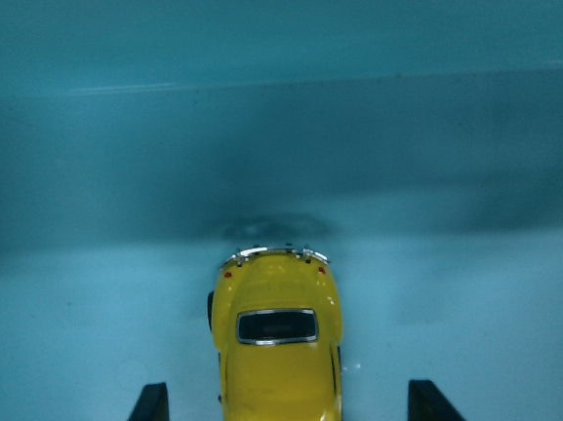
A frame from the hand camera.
Q: fingertip offset to the yellow beetle car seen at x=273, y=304 in gripper frame? Roughly is fine. Reply in plain English.
The yellow beetle car is 1 cm to the left, 4 cm up and 1 cm back.
